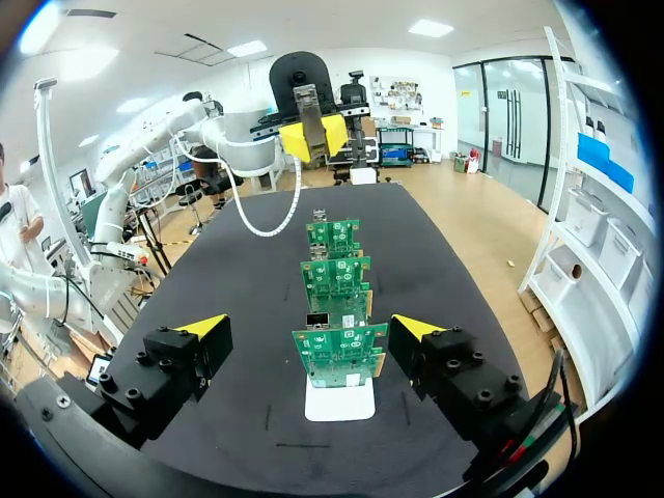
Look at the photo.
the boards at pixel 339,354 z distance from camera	15.0 centimetres
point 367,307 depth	23.1 centimetres
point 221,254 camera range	51.0 centimetres
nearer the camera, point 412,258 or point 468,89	Point 412,258
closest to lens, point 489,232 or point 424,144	Point 489,232
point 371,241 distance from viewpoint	47.9 centimetres
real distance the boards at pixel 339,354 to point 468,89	491.1 centimetres
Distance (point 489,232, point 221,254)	215.5 centimetres
